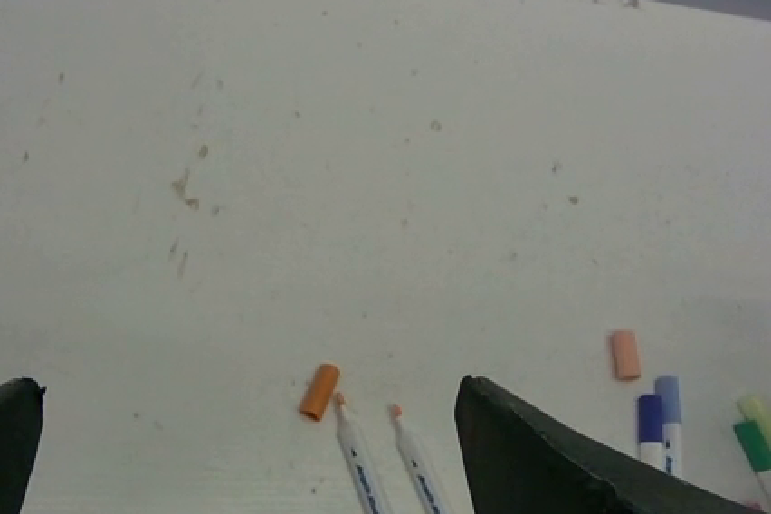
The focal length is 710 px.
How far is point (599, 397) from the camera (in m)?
0.428
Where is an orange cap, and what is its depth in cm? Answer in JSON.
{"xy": [315, 400], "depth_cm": 38.6}
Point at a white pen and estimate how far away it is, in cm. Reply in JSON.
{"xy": [417, 451], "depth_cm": 39.2}
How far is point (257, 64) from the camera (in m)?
0.483
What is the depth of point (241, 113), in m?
0.463
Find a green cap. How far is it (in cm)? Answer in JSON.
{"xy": [750, 437], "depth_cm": 43.0}
